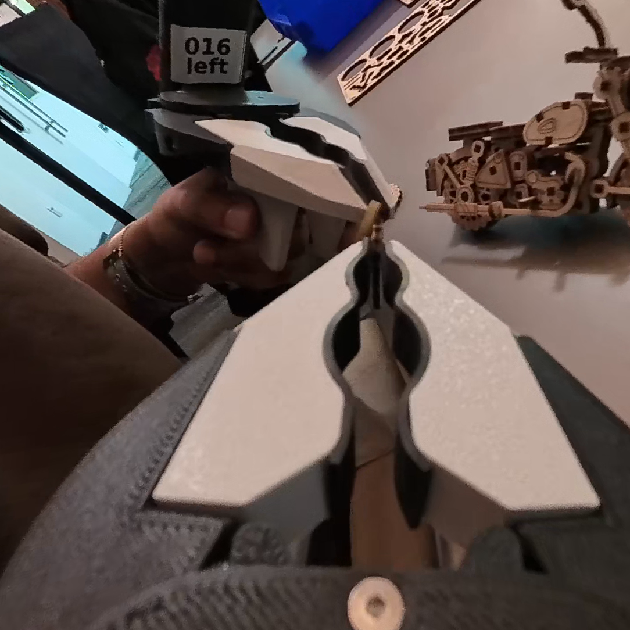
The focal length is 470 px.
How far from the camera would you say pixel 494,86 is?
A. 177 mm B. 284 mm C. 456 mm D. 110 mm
B
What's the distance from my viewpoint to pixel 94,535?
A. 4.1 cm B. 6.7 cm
B
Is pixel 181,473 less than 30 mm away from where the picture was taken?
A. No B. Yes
A
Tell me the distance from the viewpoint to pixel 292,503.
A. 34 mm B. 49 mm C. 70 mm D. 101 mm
C
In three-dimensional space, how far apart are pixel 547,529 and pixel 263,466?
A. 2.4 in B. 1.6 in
B
